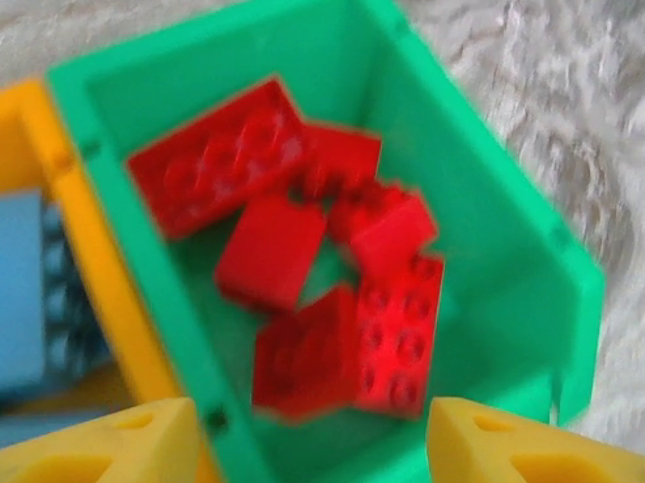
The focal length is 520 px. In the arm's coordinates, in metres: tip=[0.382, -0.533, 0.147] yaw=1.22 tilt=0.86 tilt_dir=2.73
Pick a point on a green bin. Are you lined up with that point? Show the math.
Green bin: at (343, 478)
Going straight down, the gripper lands at: (292, 442)
Offset right in the picture ≈ 0.016 m
Offset up in the picture ≈ -0.011 m
Picture right, in the arm's axes = (cos(yaw), sin(yaw)) = (cos(1.22), sin(1.22)) = (0.344, 0.939)
Picture up, in the arm's axes = (-sin(yaw), cos(yaw)) = (-0.939, 0.344)
Move = offset right · picture right + offset up · picture up = 0.016 · (0.344, 0.939) + (-0.011) · (-0.939, 0.344) = (0.016, 0.011) m
Target = tip + move = (0.382, -0.533) + (0.016, 0.011) = (0.398, -0.522) m
Length of the move = √(0.016² + 0.011²) = 0.019 m
Lined up (within 0.02 m)? 0.019 < 0.02, so yes
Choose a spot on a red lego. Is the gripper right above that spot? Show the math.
Red lego: at (247, 147)
Going straight down, the gripper lands at: (292, 442)
Offset right in the picture ≈ -0.019 m
Offset up in the picture ≈ 0.101 m
Picture right, in the arm's axes = (cos(yaw), sin(yaw)) = (cos(1.22), sin(1.22)) = (0.344, 0.939)
Picture up, in the arm's axes = (-sin(yaw), cos(yaw)) = (-0.939, 0.344)
Move = offset right · picture right + offset up · picture up = -0.019 · (0.344, 0.939) + 0.101 · (-0.939, 0.344) = (-0.101, 0.017) m
Target = tip + move = (0.382, -0.533) + (-0.101, 0.017) = (0.281, -0.516) m
Length of the move = √((-0.101)² + 0.017²) = 0.102 m
Lined up (within 0.02 m)? 0.102 ≥ 0.02, so no
